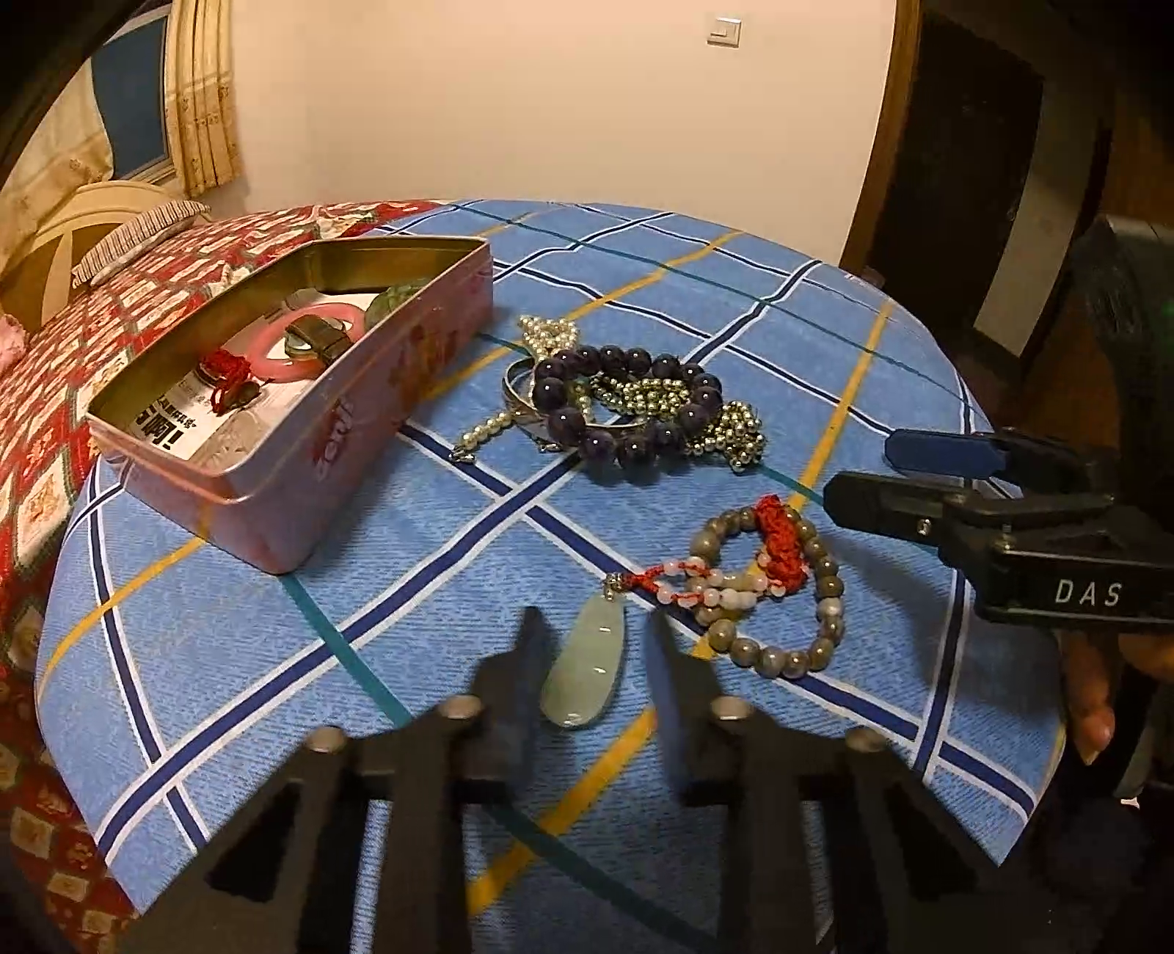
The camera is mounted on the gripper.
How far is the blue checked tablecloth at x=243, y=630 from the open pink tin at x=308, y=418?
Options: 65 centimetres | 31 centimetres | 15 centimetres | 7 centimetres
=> 7 centimetres
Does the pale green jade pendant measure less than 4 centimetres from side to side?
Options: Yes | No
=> Yes
